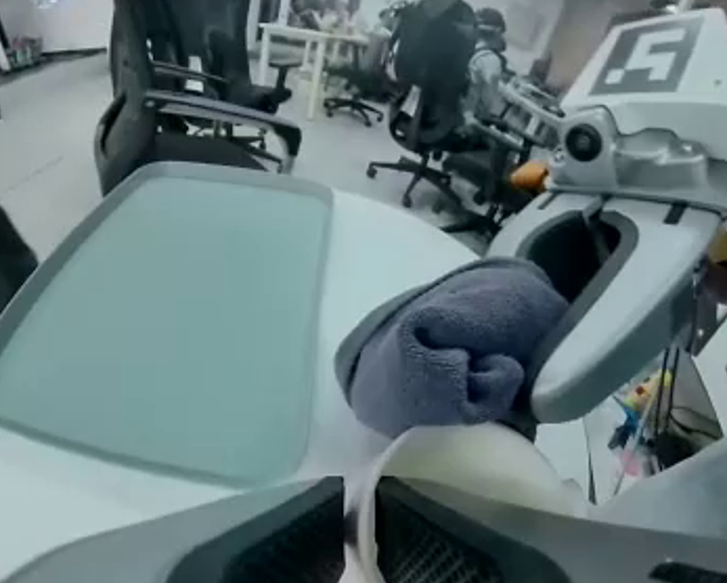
range delta pixel column 325, row 202 minus pixel column 329, row 472 (cm): 20.4
distance from camera to pixel column 225, row 82 (cm): 117.9
pixel column 241, row 187 depth value (cm): 35.9
camera depth of pixel column 334, row 68 (cm): 259.4
pixel column 271, row 298 camera depth (cm): 24.8
